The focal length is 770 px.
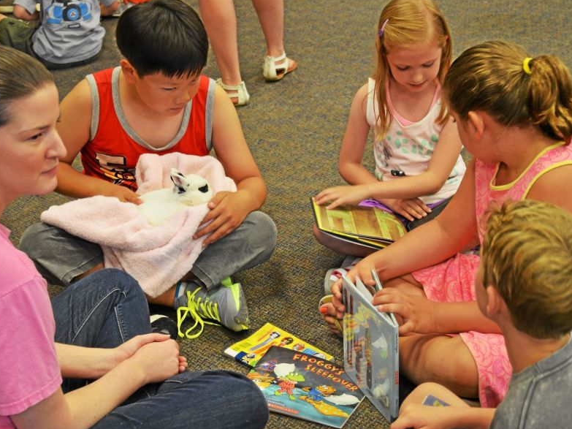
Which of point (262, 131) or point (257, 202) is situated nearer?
point (257, 202)

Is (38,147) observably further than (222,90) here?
No

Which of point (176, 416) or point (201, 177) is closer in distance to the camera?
point (176, 416)

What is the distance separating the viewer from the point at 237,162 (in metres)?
1.90

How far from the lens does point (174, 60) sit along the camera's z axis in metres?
1.69

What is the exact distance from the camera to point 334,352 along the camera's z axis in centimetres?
168

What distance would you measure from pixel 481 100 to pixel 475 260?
0.42 m

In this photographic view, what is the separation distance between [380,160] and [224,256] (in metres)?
0.49

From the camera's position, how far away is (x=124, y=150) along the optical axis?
188 centimetres

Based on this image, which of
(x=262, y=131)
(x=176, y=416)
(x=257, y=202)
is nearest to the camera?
(x=176, y=416)

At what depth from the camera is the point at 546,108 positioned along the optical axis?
1.38m

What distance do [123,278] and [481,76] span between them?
2.57 ft

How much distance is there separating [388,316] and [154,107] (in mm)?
772

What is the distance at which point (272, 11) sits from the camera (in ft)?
9.24

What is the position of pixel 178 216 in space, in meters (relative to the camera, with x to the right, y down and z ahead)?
(-0.24, 0.00, 1.72)

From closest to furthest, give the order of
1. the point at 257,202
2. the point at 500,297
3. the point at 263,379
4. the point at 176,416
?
1. the point at 500,297
2. the point at 176,416
3. the point at 263,379
4. the point at 257,202

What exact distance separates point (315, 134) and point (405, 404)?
1366 millimetres

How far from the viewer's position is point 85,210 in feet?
5.66

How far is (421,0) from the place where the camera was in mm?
1814

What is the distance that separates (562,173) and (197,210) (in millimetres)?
775

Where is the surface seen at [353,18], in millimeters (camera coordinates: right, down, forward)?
(301, -879, 3457)

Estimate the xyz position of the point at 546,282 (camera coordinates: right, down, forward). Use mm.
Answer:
(323, 84, 965)

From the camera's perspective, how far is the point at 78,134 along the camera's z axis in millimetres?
1840
